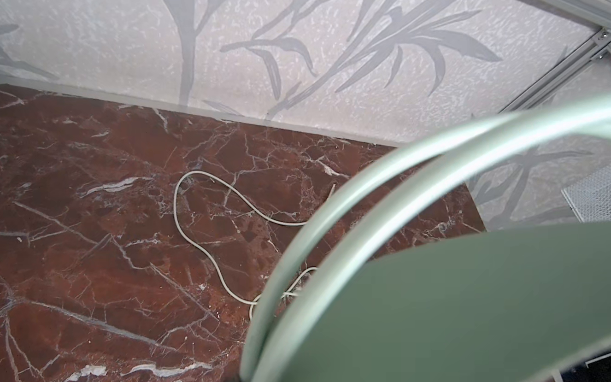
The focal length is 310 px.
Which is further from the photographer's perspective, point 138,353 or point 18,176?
point 18,176

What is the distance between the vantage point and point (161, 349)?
40.7 cm

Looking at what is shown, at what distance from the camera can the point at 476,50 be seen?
2.504ft

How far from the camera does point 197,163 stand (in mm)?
597

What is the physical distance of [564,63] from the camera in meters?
0.833

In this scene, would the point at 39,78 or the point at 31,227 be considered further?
the point at 39,78

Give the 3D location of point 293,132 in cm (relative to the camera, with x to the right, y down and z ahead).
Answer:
(-3.6, -12.9, 76.4)

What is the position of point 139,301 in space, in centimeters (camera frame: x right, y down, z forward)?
(-25.3, 15.8, 42.5)

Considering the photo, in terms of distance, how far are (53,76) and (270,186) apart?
0.478 meters

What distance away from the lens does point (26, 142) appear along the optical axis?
0.467 m

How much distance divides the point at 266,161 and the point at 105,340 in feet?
1.430

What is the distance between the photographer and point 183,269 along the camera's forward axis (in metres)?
0.481

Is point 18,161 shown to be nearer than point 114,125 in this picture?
Yes

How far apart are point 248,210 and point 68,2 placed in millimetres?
443

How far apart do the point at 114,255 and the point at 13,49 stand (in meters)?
0.408

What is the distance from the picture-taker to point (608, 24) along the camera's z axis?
2.431 ft

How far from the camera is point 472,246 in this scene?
83 mm
